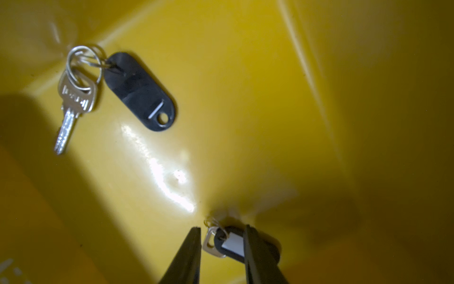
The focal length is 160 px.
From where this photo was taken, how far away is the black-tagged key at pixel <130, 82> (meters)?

0.094m.

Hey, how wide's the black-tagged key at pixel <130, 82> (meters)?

0.022m.

